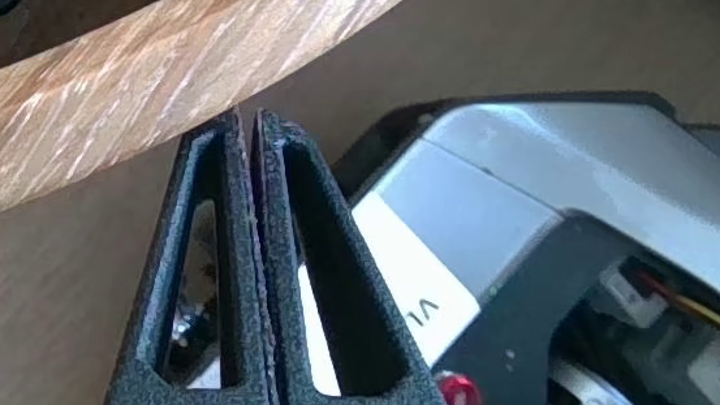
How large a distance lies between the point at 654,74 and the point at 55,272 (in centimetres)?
55.9

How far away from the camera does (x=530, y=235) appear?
0.512 metres

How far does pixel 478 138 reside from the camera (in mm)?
498

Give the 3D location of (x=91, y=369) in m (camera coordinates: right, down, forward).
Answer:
(-0.225, 0.141, 0.688)

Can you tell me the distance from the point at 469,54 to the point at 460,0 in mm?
48

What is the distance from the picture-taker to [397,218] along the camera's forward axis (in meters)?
0.484

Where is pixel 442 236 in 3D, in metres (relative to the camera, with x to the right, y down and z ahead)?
(0.042, 0.018, 0.494)

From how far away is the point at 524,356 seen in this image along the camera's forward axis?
1.709ft

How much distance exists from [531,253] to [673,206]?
93 millimetres

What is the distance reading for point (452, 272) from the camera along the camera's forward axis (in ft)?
1.632

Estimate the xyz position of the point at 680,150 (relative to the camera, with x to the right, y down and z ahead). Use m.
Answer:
(0.186, -0.033, 0.556)

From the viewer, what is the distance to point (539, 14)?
2.599 ft

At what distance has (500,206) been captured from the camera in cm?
50.5

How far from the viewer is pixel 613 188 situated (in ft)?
1.734

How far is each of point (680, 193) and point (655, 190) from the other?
18 millimetres

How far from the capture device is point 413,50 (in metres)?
0.756

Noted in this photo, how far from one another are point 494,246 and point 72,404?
38.8 centimetres
